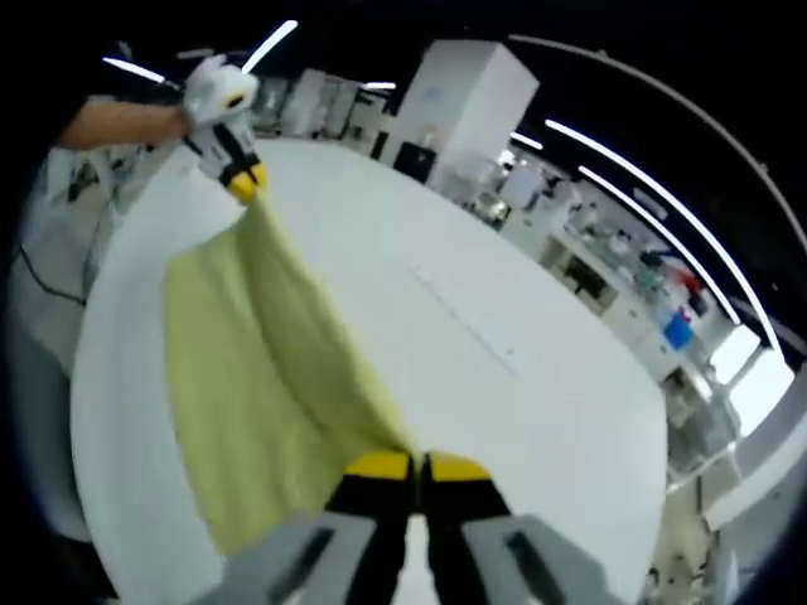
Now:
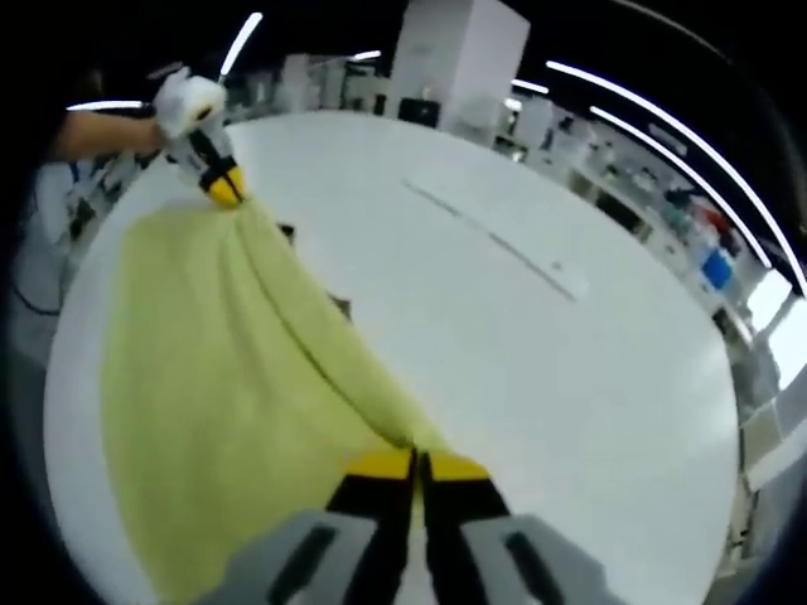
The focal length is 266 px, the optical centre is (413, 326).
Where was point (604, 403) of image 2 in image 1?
[526, 449]
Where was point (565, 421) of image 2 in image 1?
[497, 457]
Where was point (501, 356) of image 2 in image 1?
[460, 414]
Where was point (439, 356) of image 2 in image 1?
[423, 412]
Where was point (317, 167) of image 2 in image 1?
[332, 230]
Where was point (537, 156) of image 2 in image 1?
[519, 218]
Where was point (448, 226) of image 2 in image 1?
[433, 312]
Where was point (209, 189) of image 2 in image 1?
moved
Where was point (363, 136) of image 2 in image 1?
[368, 194]
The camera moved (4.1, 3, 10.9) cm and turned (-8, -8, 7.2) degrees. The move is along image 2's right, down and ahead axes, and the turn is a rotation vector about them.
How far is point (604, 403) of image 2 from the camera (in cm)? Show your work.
Same point in image 1: (526, 449)
Lens distortion: too large to triangulate
Depth ≈ 16.4 cm
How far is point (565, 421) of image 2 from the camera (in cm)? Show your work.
Same point in image 1: (497, 457)
Lens distortion: too large to triangulate
Depth ≈ 15.0 cm
